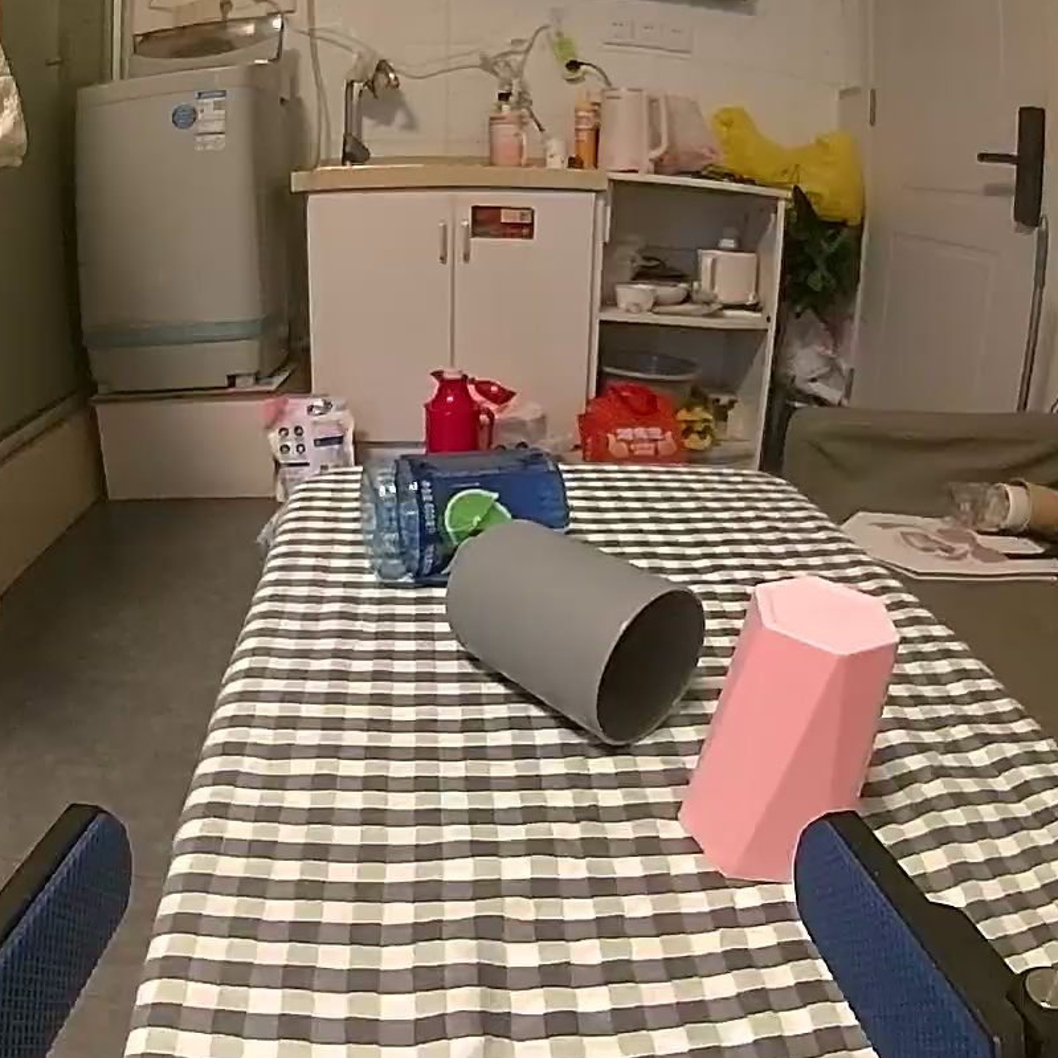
1. If I tell someone standing where the camera is to look right of the blue plastic bottle at 420,505 to find the grey cup at 596,636, is that correct advice?
yes
2. If a scanner moves across this frame left to right, which of the pink cup at 788,750 or the blue plastic bottle at 420,505 gets scanned earlier?
the blue plastic bottle
3. Which would a lidar pulse from the camera bounce back from sooner: the pink cup at 788,750 or the blue plastic bottle at 420,505?
the pink cup
